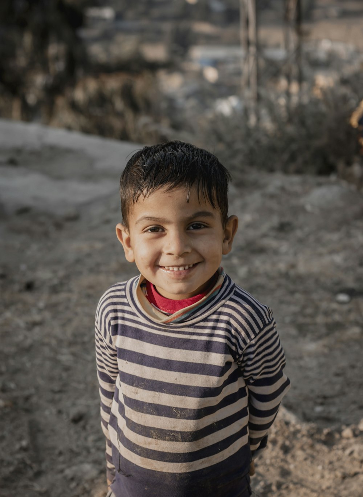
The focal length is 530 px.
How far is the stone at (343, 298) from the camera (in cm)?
324.4
